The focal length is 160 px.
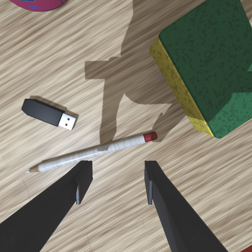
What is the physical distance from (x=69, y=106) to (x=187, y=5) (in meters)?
0.138

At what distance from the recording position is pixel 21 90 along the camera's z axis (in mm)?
145

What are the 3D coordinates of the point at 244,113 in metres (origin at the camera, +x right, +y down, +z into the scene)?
(0.089, -0.009, 0.119)

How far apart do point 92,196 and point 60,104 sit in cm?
9.6

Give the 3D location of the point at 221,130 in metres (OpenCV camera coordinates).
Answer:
(0.073, 0.004, 0.120)

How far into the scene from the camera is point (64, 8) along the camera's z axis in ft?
0.445

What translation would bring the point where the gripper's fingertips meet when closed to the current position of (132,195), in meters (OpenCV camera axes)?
(0.012, 0.040, 0.049)

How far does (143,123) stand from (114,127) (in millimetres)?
28

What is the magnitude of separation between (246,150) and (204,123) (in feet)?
0.267

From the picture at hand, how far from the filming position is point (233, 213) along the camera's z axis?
180mm

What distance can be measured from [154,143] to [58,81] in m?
0.106

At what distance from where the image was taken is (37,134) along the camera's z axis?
152 mm

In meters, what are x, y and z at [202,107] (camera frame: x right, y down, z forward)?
(0.056, -0.013, 0.116)

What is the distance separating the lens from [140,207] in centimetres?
17.2

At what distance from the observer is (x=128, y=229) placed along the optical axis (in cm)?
17.5

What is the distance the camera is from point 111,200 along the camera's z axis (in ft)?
0.551

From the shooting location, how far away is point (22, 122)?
5.88 inches

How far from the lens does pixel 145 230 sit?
0.177 meters

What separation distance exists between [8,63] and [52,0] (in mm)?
63
